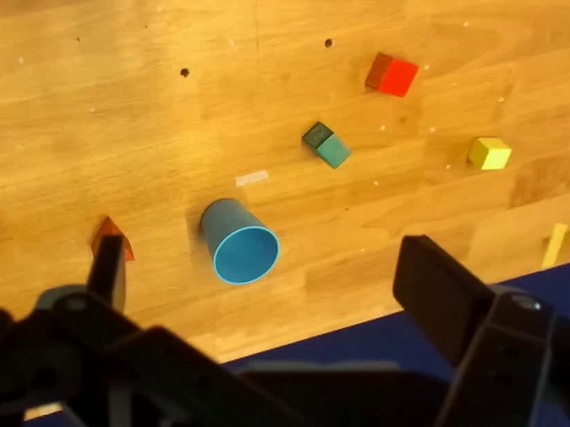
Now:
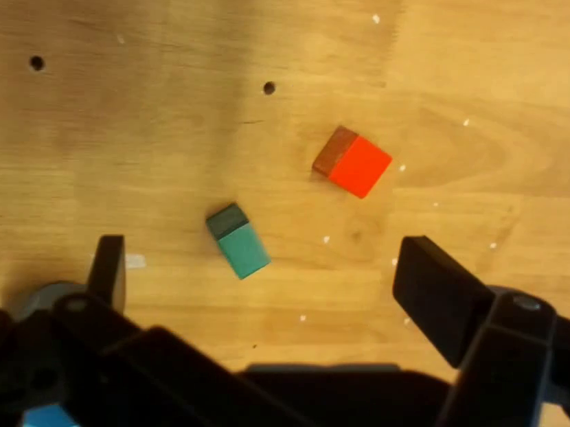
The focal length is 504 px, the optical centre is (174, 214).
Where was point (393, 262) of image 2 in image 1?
[431, 130]
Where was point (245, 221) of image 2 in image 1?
[331, 132]
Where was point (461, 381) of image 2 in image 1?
on the gripper
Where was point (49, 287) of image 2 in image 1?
[214, 205]
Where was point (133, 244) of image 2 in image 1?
[258, 164]
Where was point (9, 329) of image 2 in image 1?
on the gripper
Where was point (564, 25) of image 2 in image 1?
out of view
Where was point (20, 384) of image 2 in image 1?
on the gripper
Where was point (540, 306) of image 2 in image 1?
on the gripper
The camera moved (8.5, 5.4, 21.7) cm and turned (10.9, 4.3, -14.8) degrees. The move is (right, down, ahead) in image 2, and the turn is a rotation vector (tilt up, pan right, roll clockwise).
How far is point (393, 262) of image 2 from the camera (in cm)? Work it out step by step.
Same point in image 1: (431, 130)
Lens distortion: small
With the camera's turn undone = (431, 130) rotated by (-10.9, -4.3, 14.8) degrees = (385, 288)
Disparity in y = 288 − 262 = 26 px
Pixels from centre = 288 − 214 = 74 px
Depth = (focal length × move down − pixels from centre × move ahead) / disparity = (504 × 5.4 − 74 × 21.7) / 26 = (2721.6 − 1605.8) / 26 = 1115.8 / 26 = 42.9 cm
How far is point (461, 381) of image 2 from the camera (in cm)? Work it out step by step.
Same point in image 1: it moves with the camera, so can't triangulate
Depth ≈ 8.5 cm
